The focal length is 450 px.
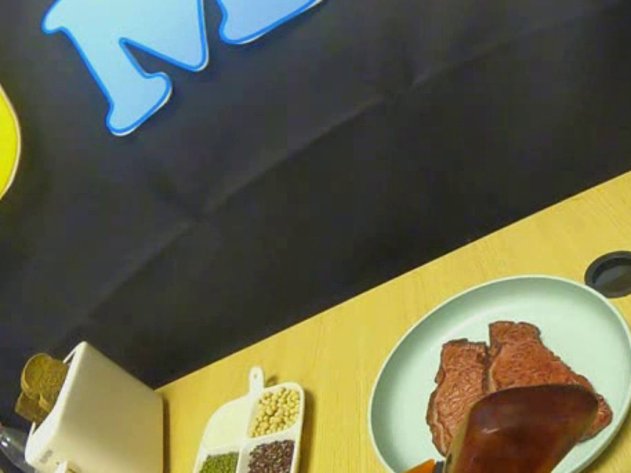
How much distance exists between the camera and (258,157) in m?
0.557

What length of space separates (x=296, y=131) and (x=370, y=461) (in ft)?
1.370

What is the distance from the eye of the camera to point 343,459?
31.7 cm

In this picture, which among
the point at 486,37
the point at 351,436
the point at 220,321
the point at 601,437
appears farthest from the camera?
the point at 220,321

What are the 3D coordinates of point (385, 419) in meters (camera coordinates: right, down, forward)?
(0.045, 0.154, 0.302)

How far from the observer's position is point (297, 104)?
0.521 meters

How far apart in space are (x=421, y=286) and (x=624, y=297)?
209mm

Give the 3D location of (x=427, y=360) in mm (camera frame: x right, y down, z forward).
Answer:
(87, 113, 335)

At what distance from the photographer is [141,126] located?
1.835ft

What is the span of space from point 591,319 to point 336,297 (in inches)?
16.14

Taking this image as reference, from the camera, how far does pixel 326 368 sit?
1.398 ft

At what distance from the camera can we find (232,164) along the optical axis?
0.566 m

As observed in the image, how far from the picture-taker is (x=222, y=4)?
482 millimetres

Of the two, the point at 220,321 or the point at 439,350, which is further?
the point at 220,321

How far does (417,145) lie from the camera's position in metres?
0.517

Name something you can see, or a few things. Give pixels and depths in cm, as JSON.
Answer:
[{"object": "wooden spoon", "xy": [504, 450], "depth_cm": 7.2}]

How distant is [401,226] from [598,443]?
0.417m

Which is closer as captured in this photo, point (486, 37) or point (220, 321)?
point (486, 37)
